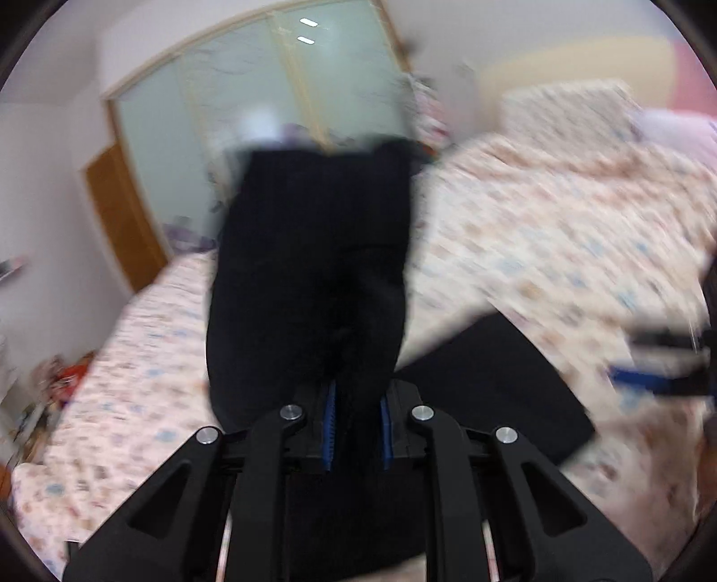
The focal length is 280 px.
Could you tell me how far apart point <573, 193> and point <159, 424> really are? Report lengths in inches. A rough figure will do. 39
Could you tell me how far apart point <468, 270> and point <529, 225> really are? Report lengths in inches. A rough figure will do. 8
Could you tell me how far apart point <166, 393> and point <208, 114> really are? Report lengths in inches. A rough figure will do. 84
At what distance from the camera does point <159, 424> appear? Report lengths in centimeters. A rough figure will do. 32
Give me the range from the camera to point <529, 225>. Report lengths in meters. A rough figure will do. 0.48
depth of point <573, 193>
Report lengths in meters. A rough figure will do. 0.49
